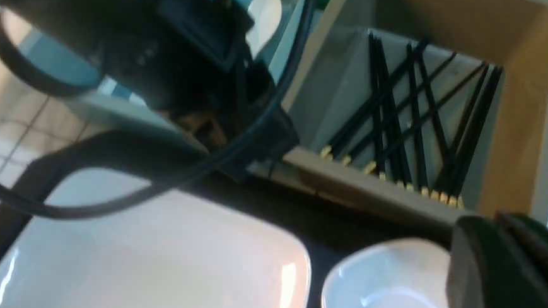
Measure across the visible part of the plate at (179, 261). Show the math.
Physical size ≈ 24.5 cm
Edges: (2, 258), (308, 258)
Apparent size = 308 - 2 = 306 px
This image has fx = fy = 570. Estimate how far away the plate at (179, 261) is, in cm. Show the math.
Distance = focal length * physical size / apparent size = 570 * 24.5 / 306 = 45.6 cm
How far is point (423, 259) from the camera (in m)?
0.47
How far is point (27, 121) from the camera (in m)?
0.55
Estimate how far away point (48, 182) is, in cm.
50.1
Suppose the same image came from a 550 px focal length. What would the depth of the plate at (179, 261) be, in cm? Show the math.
Distance = focal length * physical size / apparent size = 550 * 24.5 / 306 = 44.0 cm
